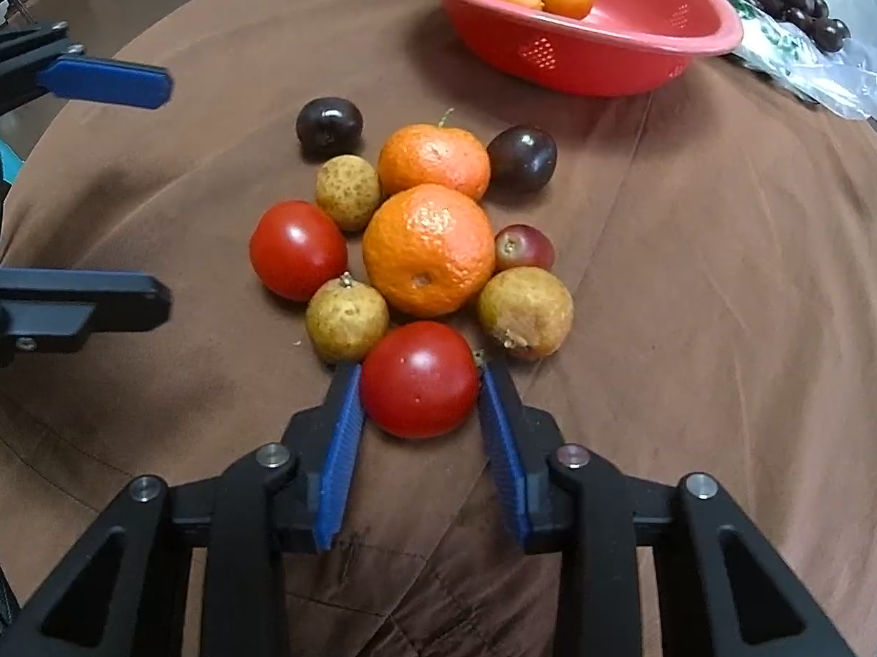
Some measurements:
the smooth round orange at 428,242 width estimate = 3.8 centimeters.
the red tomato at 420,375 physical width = 3.1 centimeters.
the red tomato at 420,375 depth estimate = 10.7 centimeters.
